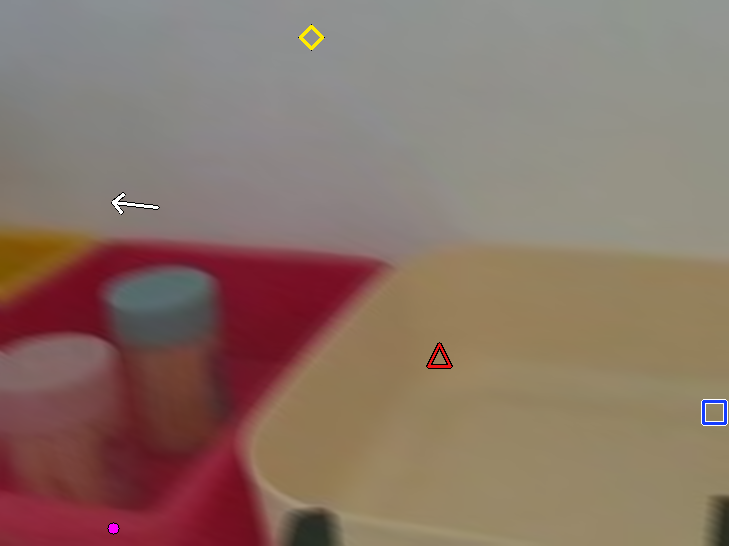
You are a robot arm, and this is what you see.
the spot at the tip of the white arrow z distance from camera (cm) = 59.5
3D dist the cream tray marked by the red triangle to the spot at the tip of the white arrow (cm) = 23.8
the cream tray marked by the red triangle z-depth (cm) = 49.9
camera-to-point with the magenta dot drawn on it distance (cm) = 31.1
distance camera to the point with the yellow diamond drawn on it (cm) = 49.9
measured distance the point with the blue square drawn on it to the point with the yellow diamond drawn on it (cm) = 29.5
